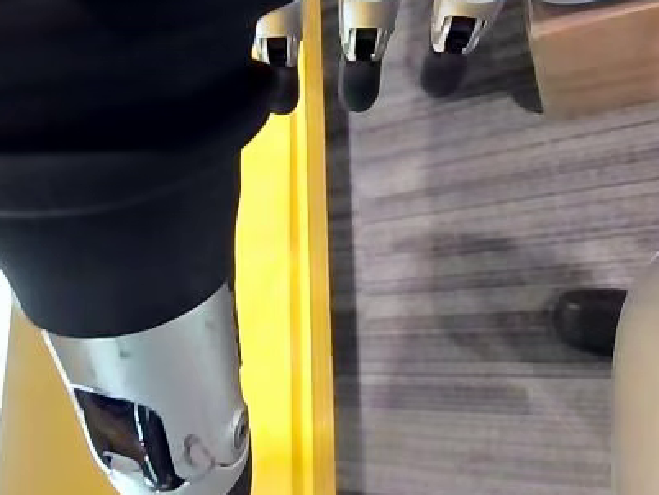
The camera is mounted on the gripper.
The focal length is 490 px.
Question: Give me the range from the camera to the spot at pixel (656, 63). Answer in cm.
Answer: That's 46.6 centimetres.

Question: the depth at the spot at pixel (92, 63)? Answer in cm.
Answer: About 4.1 centimetres from the camera.

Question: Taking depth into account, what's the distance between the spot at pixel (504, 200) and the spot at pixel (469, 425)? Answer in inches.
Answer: My estimate is 10.5 inches.

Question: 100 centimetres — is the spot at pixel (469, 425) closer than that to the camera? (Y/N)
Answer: Y

